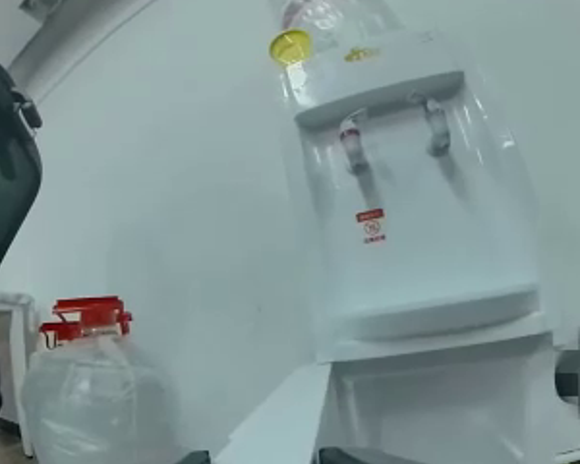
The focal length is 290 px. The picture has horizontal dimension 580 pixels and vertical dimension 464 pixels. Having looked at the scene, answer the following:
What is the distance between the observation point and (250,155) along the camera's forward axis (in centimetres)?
82.1

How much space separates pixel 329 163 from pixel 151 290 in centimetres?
68.3

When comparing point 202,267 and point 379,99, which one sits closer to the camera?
point 379,99

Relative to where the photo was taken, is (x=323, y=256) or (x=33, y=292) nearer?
(x=323, y=256)

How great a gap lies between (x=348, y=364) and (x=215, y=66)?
3.378 feet

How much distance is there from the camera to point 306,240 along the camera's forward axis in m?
0.38

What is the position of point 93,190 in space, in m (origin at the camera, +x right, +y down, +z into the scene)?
(-0.788, -0.207, 1.069)

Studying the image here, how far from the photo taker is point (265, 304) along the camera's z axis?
2.260 ft

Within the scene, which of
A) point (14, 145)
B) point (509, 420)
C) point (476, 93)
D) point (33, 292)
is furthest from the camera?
point (33, 292)

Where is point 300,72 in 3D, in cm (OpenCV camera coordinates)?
(1.9, -24.8, 45.1)

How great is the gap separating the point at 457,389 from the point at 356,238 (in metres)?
0.24

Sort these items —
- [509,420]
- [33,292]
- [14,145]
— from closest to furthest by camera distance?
1. [509,420]
2. [14,145]
3. [33,292]

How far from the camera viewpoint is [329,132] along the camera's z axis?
0.43 meters

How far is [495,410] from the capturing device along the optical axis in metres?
0.30

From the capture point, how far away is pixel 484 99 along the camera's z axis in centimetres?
35.7

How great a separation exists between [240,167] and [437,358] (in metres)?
0.68

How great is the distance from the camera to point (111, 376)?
31.1 centimetres

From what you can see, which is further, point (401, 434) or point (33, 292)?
point (33, 292)

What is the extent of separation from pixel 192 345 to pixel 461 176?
28.38 inches

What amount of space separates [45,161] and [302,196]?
168.7 centimetres

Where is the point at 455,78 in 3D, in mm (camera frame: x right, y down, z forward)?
(225, -220, 379)

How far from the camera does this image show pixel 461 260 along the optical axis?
1.107 feet

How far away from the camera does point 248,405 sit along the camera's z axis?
630 millimetres
